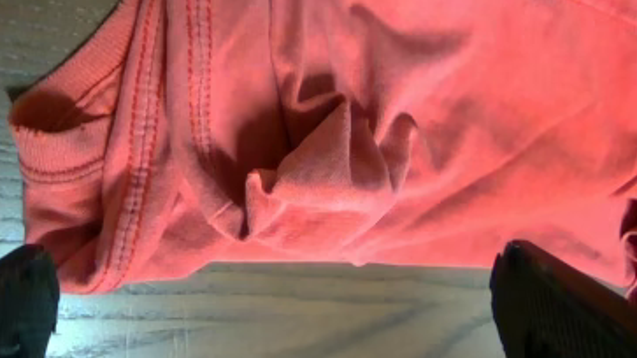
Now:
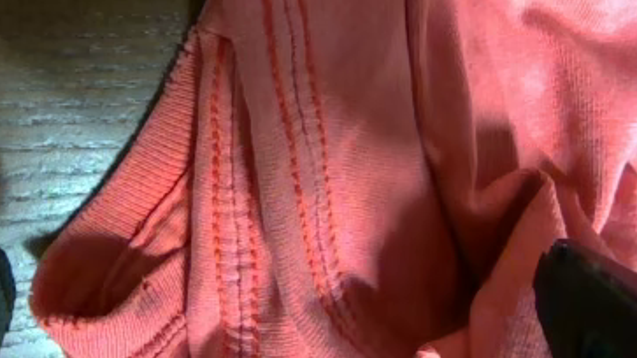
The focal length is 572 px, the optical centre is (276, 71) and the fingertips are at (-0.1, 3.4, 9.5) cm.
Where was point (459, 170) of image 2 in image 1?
[291, 85]
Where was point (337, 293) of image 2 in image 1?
[206, 149]
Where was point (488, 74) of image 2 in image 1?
[321, 36]
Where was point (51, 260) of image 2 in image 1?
[23, 102]
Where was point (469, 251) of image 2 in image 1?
[292, 134]
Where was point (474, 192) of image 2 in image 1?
[297, 97]
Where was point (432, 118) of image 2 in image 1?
[279, 50]
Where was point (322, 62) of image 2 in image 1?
out of view
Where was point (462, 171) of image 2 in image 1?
[293, 85]
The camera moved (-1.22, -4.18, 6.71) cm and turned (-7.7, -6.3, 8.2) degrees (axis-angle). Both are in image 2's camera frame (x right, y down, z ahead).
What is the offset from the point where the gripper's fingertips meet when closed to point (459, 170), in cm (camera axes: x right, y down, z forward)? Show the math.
Match in image 1: (291, 85)
Lens distortion: small
With the camera's turn undone = (291, 85) rotated by (7.7, 6.3, -8.2) degrees = (351, 1)
Shift in y = 1 - 170 = -169 px
Pixels from centre = 1 - 71 = -70 px
Depth = (focal length * move down - pixels from centre * move ahead) / shift = (572 * (-4.18) - (-70) * 6.71) / (-169) = (-2390.96 - (-469.7)) / (-169) = -1921.26 / (-169) = 11.4 cm
Right of the camera = (x - centre x) * depth / focal length = (459 - 276) * 11.4 / 572 = 3.6 cm
Down from the camera = (y - centre y) * depth / focal length = (170 - 71) * 11.4 / 572 = 2.0 cm
From the fingertips = (right, down, depth) - fingertips = (3.6, 2.0, 11.4) - (-0.1, 3.4, 9.5) = (3.7, -1.4, 1.9) cm
Between the fingers? no
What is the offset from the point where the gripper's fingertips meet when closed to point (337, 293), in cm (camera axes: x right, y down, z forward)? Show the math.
Match in image 1: (206, 149)
Lens distortion: small
With the camera's turn undone = (206, 149) rotated by (7.7, 6.3, -8.2) degrees = (276, 76)
Shift in y = 76 - 293 = -217 px
Pixels from centre = 76 - 71 = 5 px
Depth = (focal length * move down - pixels from centre * move ahead) / shift = (572 * (-4.18) - 5 * 6.71) / (-217) = (-2390.96 - 33.55) / (-217) = -2424.51 / (-217) = 11.2 cm
Right of the camera = (x - centre x) * depth / focal length = (337 - 276) * 11.2 / 572 = 1.2 cm
Down from the camera = (y - centre y) * depth / focal length = (293 - 71) * 11.2 / 572 = 4.3 cm
From the fingertips = (right, down, depth) - fingertips = (1.2, 4.3, 11.2) - (-0.1, 3.4, 9.5) = (1.3, 0.9, 1.7) cm
Between the fingers? maybe
